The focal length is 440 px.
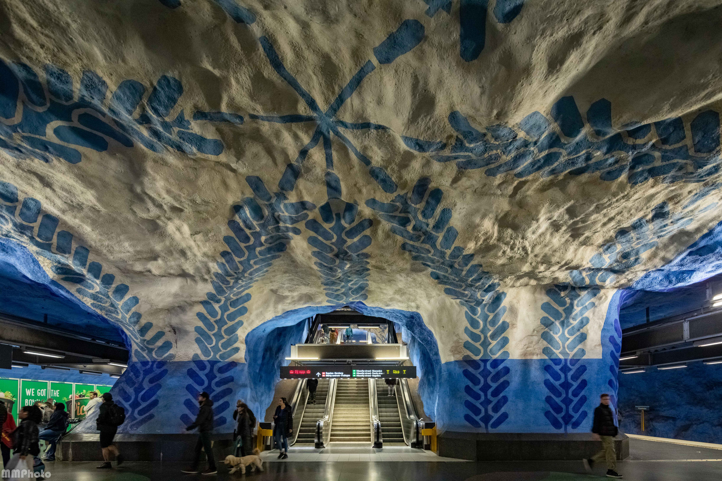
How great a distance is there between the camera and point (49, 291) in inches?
432

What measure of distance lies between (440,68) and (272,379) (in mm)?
11129

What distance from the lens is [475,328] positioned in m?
9.45

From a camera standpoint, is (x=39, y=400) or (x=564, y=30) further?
(x=39, y=400)

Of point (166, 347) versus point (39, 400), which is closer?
point (166, 347)

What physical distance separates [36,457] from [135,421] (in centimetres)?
285

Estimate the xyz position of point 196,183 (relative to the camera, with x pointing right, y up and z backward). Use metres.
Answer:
(-2.26, 0.78, -6.03)

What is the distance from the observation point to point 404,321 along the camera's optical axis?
41.4ft

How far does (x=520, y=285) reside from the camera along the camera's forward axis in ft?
29.7

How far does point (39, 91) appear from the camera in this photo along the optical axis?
180 inches

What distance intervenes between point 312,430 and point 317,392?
305 centimetres

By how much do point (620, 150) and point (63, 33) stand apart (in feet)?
20.1

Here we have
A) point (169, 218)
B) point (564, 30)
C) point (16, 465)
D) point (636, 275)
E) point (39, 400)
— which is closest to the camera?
point (564, 30)

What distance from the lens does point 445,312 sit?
10.0m

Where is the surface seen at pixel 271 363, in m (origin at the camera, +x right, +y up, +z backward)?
(-2.67, -3.69, -13.16)

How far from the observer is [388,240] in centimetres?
759

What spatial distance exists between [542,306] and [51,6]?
361 inches

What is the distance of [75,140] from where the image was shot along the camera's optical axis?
5.29 m

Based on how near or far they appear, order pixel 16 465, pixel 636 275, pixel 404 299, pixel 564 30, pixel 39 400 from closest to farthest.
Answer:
pixel 564 30
pixel 16 465
pixel 636 275
pixel 404 299
pixel 39 400

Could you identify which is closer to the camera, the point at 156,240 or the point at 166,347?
the point at 156,240

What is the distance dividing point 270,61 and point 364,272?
5218 mm

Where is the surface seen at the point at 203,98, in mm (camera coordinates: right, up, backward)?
(-1662, 1507, -4652)

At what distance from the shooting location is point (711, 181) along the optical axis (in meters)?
6.16
